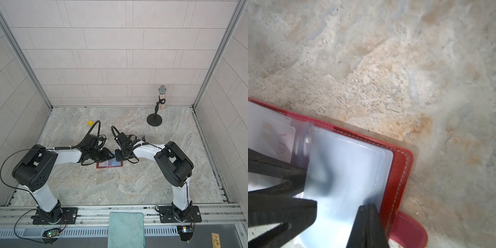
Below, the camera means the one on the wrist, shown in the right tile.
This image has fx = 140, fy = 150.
The in-plane displacement between the gripper axis and the pale card at (278, 139) amounts to 7.5 centimetres left and 2.9 centimetres up.
The approach-axis offset between the TCP and the pale card at (278, 139) is 4.6 centimetres.
